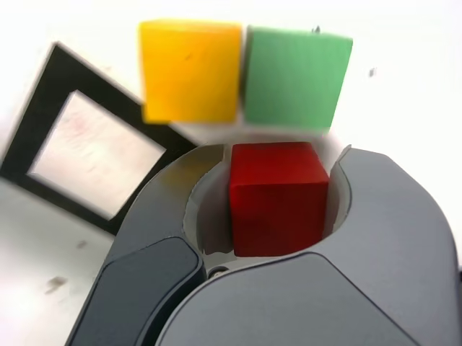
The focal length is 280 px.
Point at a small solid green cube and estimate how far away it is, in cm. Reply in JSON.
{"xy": [296, 68], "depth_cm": 11.9}
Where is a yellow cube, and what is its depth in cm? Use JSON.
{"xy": [190, 57], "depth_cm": 11.5}
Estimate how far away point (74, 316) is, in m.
0.27
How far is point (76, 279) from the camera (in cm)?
24.1
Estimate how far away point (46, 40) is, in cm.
14.6
